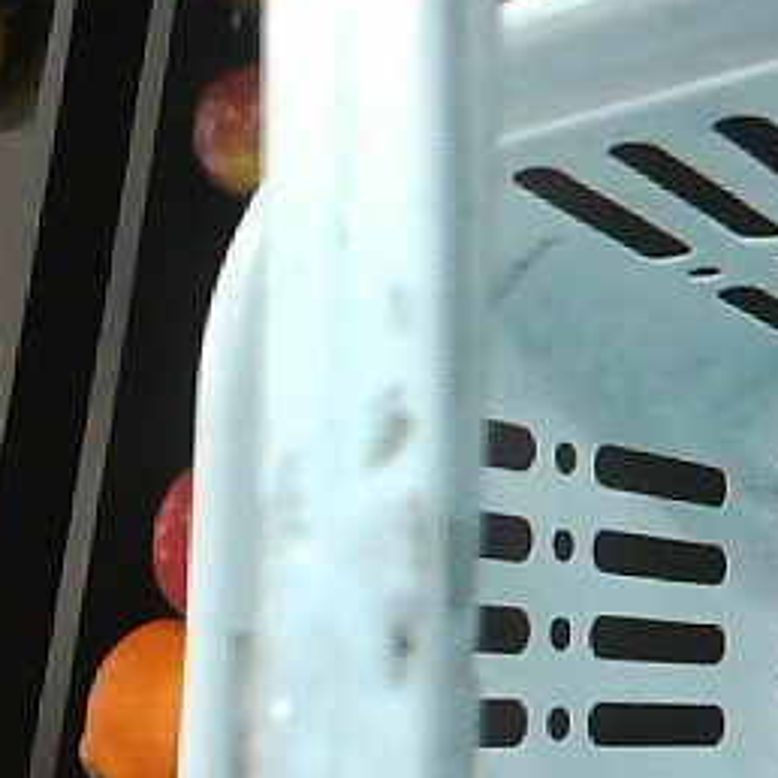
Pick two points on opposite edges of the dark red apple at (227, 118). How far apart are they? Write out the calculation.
True span ≈ 6.5 cm
Edges: (227, 70), (227, 191)
Apparent span = 191 − 70 = 121 px
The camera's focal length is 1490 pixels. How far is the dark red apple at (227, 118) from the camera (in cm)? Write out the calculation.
Distance from the camera = focal length × true span / apparent span = 1490 × 6.5 / 121 = 80.0 cm
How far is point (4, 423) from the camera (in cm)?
89.4
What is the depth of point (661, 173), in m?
0.226
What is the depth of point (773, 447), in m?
0.323
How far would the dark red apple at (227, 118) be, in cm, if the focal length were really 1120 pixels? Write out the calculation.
Distance from the camera = focal length × true span / apparent span = 1120 × 6.5 / 121 = 60.2 cm
